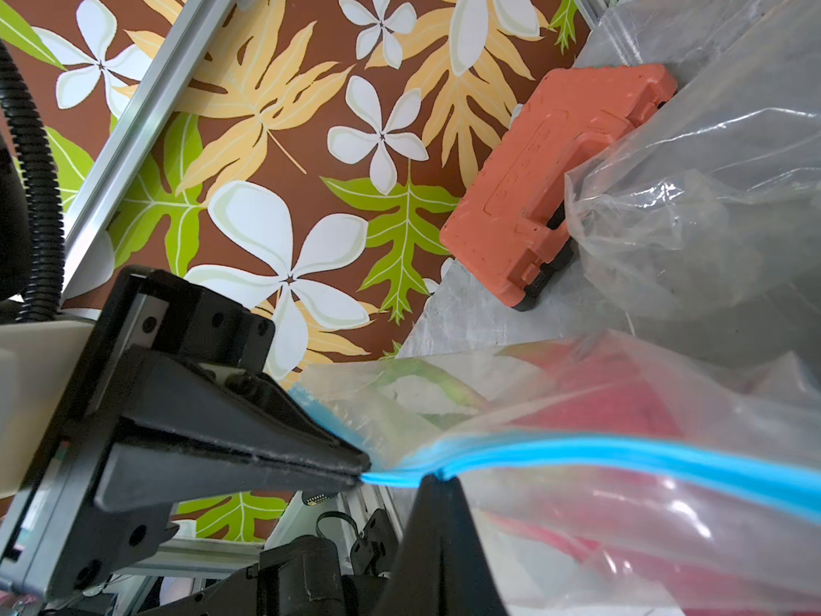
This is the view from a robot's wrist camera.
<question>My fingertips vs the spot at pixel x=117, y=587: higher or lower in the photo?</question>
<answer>Higher.</answer>
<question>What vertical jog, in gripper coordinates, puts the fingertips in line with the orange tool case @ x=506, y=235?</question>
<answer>Down: 0.051 m.</answer>
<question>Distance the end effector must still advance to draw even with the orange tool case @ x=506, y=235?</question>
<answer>About 0.338 m.</answer>
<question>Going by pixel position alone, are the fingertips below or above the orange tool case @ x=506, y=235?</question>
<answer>Below.</answer>
